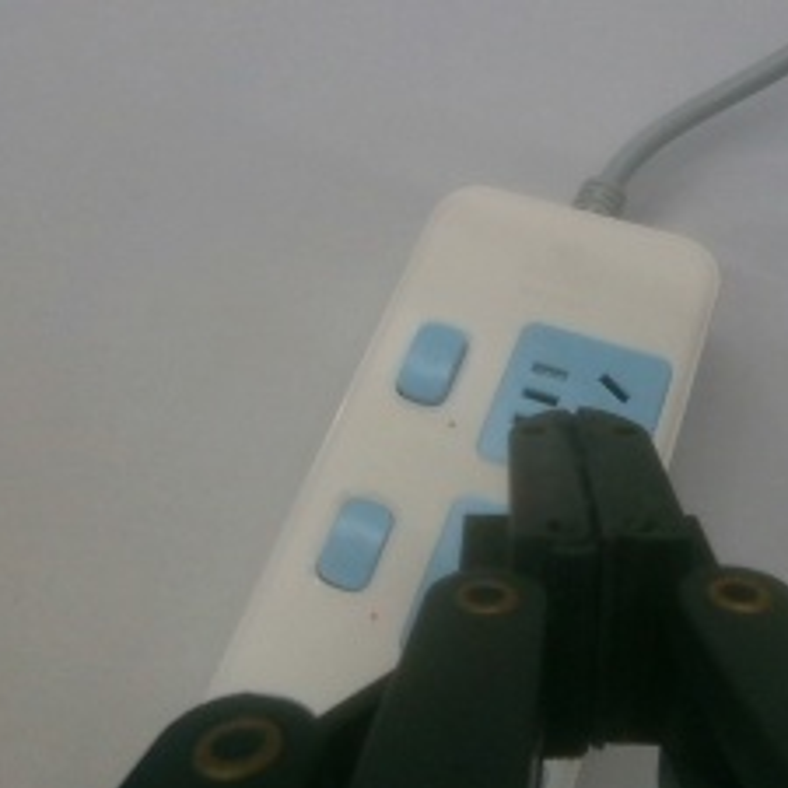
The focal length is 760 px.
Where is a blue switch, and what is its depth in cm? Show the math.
Position in the image: (439, 341)
Edge pixels: (417, 399), (446, 328)
Apparent size = sqrt((446 - 417)**2 + (399 - 328)**2) = 77 px
Real size ~ 1.8 cm
Depth = focal length * real size / apparent size = 760 * 1.8 / 77 = 17.8 cm
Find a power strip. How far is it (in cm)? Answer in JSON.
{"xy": [548, 313], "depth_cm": 17.1}
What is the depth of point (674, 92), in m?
0.233
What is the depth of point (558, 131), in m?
0.229
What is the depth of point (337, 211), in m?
0.220
